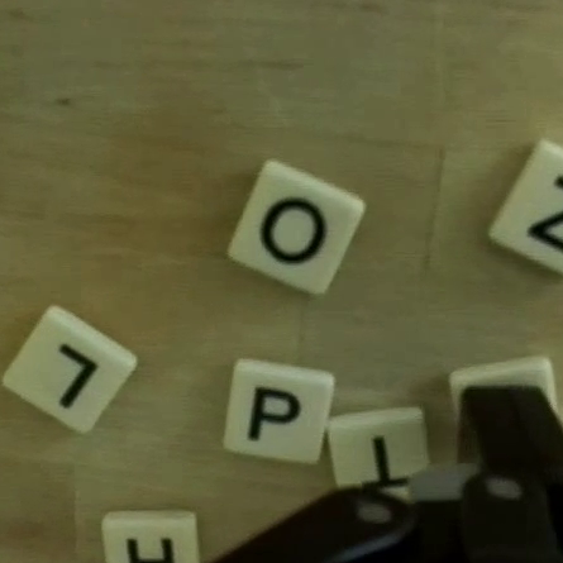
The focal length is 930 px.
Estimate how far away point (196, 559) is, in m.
0.19
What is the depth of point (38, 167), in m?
0.16
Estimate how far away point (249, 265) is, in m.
0.16
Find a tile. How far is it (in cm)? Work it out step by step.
Location: (505, 373)
Edges: (449, 386), (554, 382)
Span in pixels = sqrt((554 - 449)**2 + (386 - 382)**2) = 105 px
Real span ~ 1.9 cm
Depth = focal length * real span / span in pixels = 930 * 1.9 / 105 = 16.8 cm
